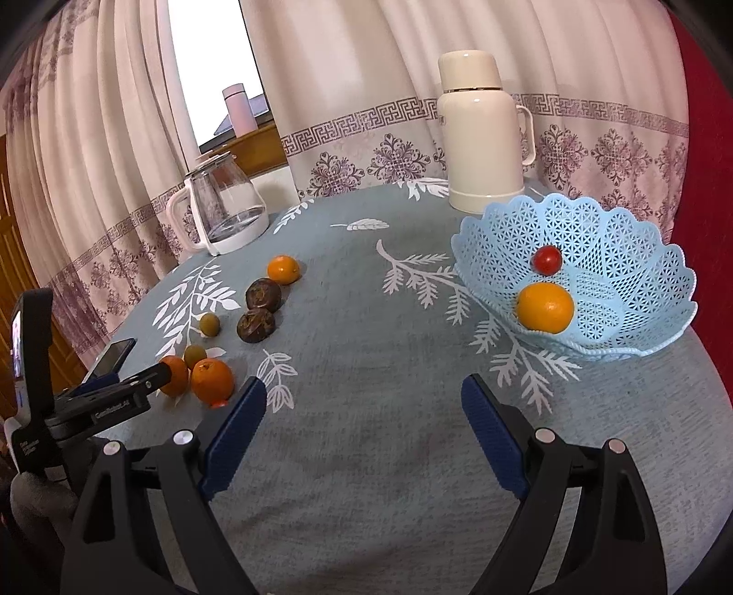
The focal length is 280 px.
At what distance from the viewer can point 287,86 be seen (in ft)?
1.53

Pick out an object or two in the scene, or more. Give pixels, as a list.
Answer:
- blue basket (642, 275)

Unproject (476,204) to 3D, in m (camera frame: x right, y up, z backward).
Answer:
(0.161, 0.139, -0.364)

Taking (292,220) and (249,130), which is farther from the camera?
(249,130)

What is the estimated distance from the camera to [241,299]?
0.34 metres

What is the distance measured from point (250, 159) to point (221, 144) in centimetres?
18.7

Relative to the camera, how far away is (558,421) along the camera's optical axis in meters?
0.12

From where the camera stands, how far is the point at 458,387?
0.17 meters

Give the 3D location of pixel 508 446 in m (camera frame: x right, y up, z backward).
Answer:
(0.043, -0.043, -0.068)

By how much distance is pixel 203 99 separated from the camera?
1.887 feet

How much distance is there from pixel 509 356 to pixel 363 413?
0.11 meters

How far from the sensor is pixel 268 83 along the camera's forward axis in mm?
451

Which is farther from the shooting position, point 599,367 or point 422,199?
point 422,199

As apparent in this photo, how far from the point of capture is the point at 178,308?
1.212 feet

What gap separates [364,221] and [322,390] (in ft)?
0.98

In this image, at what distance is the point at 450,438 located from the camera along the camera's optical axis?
142 mm

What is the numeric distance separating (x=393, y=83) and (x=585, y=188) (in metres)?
0.55

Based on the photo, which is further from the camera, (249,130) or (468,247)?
(249,130)
